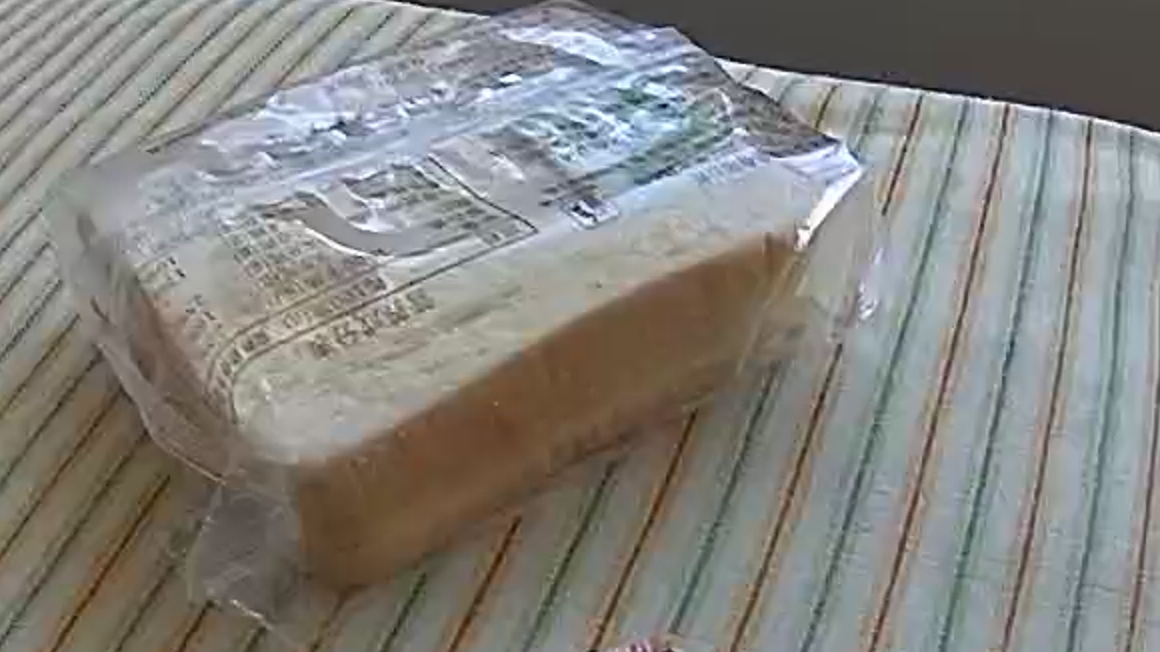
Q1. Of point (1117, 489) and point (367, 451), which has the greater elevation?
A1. point (367, 451)

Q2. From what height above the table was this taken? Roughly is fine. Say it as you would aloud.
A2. one hundred fifty-one millimetres

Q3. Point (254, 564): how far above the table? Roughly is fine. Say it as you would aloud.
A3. sixteen millimetres

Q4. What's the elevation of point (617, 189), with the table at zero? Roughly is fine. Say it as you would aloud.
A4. thirty-nine millimetres

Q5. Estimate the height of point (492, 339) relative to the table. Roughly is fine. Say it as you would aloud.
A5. thirty-three millimetres

